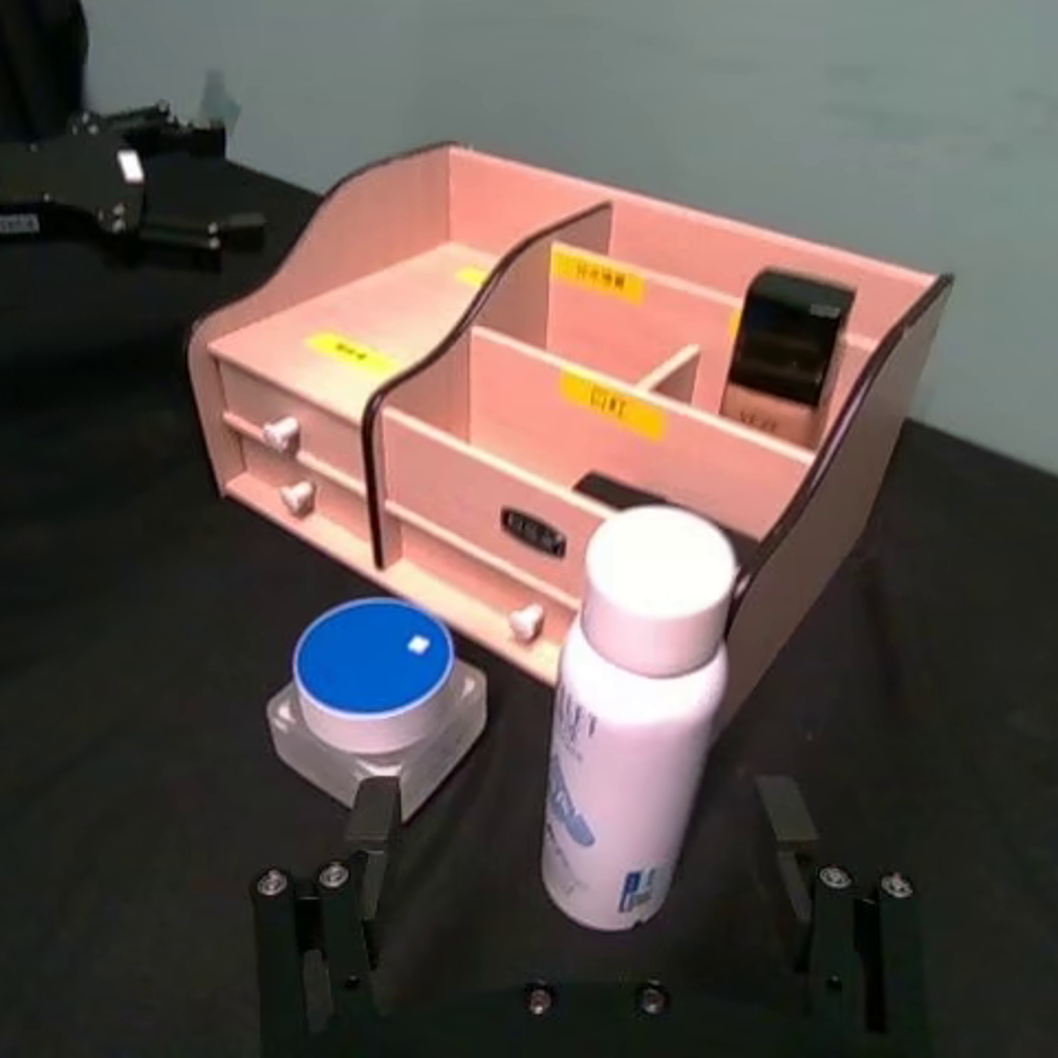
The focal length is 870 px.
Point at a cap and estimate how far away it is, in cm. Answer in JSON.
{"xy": [662, 567], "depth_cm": 20.2}
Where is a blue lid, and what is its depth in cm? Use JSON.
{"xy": [373, 660], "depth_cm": 29.1}
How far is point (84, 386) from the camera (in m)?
0.525
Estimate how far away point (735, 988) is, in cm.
26.7
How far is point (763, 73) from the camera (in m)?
0.508
